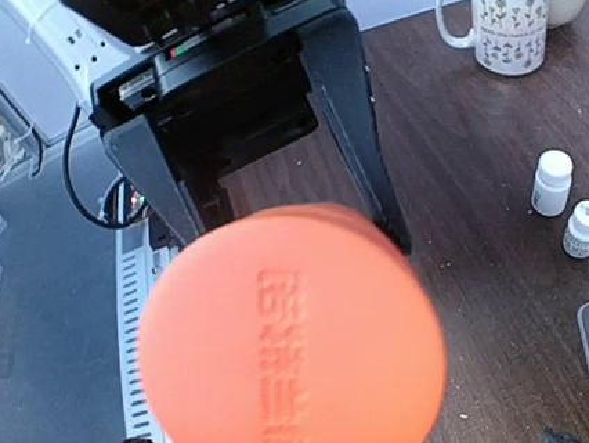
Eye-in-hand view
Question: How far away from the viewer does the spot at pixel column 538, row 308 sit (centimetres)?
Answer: Its depth is about 34.2 centimetres.

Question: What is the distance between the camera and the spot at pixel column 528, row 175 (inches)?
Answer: Looks like 16.3 inches.

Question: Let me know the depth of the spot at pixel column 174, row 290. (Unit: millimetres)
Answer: The camera is 73 millimetres from the spot at pixel column 174, row 290.

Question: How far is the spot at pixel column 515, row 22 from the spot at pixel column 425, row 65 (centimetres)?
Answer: The distance is about 13.6 centimetres.

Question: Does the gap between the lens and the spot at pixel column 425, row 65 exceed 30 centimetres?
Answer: Yep.

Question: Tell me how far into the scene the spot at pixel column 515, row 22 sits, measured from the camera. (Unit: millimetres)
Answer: Roughly 427 millimetres.

